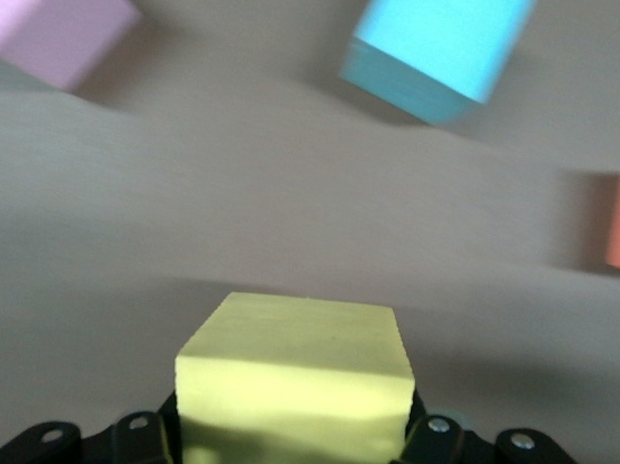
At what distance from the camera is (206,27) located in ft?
0.806

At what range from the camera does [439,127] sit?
0.252m

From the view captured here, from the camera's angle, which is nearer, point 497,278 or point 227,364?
point 227,364

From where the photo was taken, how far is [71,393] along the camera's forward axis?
24.7 centimetres

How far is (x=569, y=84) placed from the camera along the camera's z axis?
0.837ft

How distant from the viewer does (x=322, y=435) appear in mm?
115

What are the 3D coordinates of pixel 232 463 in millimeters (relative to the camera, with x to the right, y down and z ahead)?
(-21, 62, 118)

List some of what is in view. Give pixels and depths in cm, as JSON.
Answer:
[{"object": "yellow block", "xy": [291, 388], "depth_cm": 11.3}, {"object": "blue block", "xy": [438, 34], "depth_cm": 19.0}]

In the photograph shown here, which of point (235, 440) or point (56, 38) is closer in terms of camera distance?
point (235, 440)

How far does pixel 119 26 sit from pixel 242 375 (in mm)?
214

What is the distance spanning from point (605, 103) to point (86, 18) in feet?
0.964

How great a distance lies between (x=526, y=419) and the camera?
0.259 m

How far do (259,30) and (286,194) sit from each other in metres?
0.094

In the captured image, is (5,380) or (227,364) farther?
(5,380)

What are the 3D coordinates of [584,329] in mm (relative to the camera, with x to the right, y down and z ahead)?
(169, 60, 259)

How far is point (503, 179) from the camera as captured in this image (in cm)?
25.5

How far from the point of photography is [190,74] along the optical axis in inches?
9.68

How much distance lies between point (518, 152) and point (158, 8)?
22.3 cm
